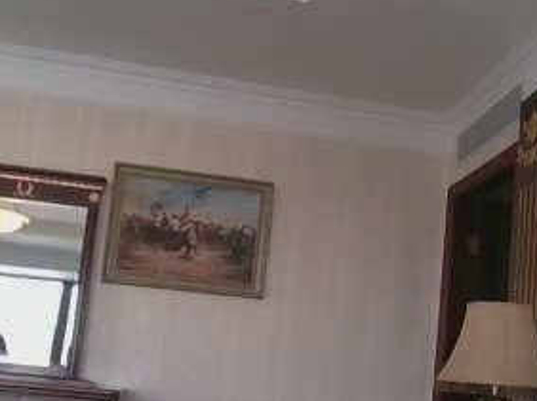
Query: Tell me if the painting at (187, 230) would slide into a 1.7 metres opening without touching the sides.
Result: yes
Query: How far back from the lens is the painting at (187, 230)? No need to be exact. Tell me briefly.
Result: Close to 3.8 metres.
